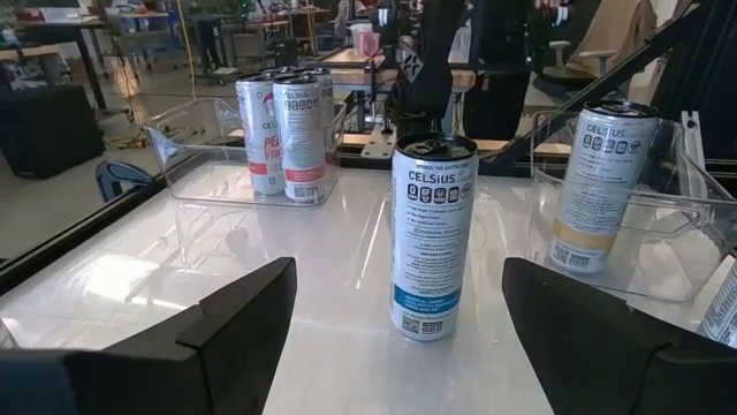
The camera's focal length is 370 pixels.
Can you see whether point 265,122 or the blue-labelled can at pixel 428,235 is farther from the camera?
Point 265,122.
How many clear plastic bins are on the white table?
Two clear bins
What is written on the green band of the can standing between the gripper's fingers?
The band is blue, not green
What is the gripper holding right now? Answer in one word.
Nothing
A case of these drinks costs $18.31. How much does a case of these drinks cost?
$18.31 per case
